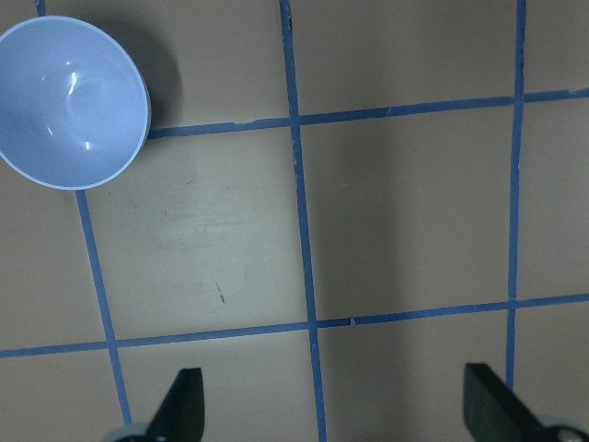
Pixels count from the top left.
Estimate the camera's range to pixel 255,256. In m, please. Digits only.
0.51

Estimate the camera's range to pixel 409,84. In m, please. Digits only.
0.45

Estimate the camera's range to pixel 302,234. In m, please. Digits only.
0.50

